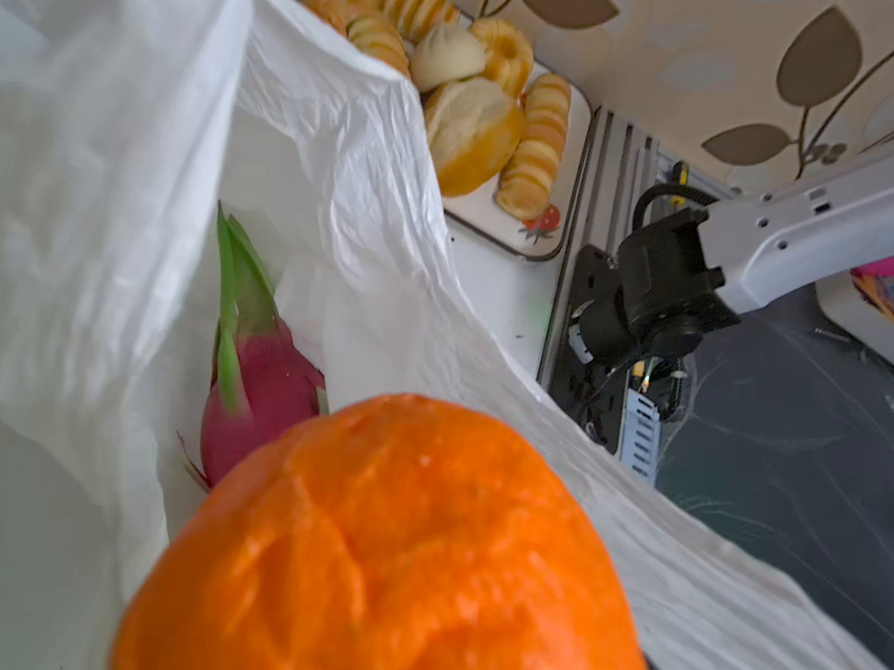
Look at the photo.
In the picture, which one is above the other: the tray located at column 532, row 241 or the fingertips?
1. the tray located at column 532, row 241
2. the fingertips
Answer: 1
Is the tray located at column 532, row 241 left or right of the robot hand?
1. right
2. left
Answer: 1
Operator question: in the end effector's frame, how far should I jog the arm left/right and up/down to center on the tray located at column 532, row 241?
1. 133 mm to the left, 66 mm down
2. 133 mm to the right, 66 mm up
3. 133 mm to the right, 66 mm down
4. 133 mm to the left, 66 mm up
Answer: 3
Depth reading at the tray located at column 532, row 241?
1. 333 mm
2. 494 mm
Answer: 2
